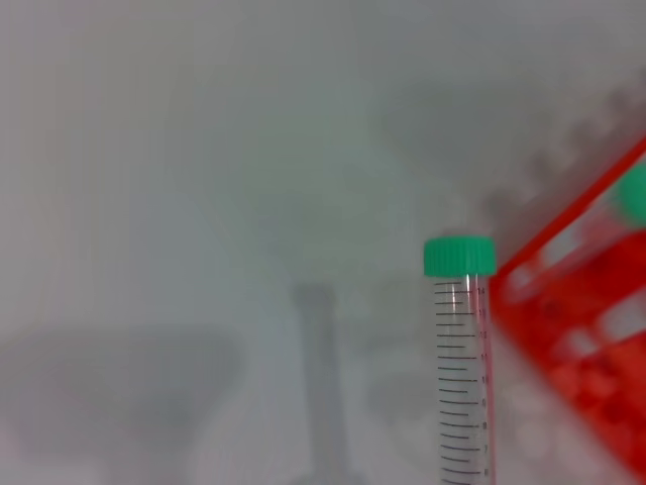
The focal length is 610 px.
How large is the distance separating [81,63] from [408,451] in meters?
0.254

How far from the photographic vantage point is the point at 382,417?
28.9cm

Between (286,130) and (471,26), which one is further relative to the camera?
(471,26)

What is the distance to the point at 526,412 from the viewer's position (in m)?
0.302

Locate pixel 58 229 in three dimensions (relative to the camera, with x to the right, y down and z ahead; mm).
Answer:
(-121, -7, 291)

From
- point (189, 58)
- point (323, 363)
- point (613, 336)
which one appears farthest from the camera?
point (189, 58)

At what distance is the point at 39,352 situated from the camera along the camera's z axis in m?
0.272

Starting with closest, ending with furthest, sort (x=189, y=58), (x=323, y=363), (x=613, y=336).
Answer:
(x=613, y=336) < (x=323, y=363) < (x=189, y=58)

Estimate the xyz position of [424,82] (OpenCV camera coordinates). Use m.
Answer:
(0.063, -0.095, 0.360)

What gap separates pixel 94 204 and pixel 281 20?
151mm

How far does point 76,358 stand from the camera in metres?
0.274

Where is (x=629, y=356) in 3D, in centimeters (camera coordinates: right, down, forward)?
(13.3, 4.7, 26.5)

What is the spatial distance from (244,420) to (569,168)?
0.232m

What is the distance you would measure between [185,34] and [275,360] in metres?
0.185

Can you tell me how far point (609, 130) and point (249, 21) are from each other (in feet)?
0.731

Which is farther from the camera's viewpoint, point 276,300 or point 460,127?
point 460,127

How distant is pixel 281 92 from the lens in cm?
34.0

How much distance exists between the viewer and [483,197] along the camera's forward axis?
34.1 centimetres

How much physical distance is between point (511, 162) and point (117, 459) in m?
0.255

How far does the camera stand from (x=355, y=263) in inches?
12.36

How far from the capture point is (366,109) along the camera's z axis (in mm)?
347

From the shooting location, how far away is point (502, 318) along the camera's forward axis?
0.307 metres
